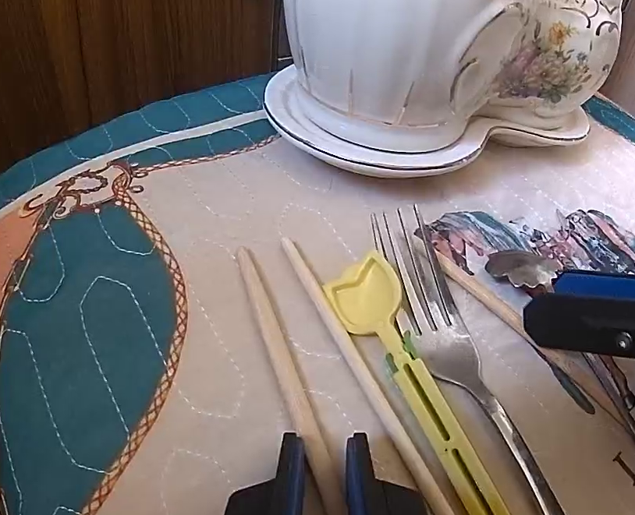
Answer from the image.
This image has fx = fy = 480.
> Is the yellow plastic spoon at pixel column 387, row 322 less than 0.3m from the camera? Yes or no?
yes
> Which is farther out, the surface at column 498, row 202 or the surface at column 329, row 380?
the surface at column 498, row 202
> Which of the surface at column 174, row 5 and the steel fork at pixel column 441, row 339 is the camera farther from?
the surface at column 174, row 5
> what is distance of the surface at column 64, row 115 to the camera
Roughly is fine.
0.39m
> Depth estimate for the surface at column 349, row 259, please. Roughly is fine.
0.17m
> The surface at column 101, row 273 is how far from the camera? Roughly is fine.
0.15m
> Compute the norm of the vector from the surface at column 349, row 259 to the yellow plastic spoon at pixel column 387, row 322. Roughly is fine.
0.03m
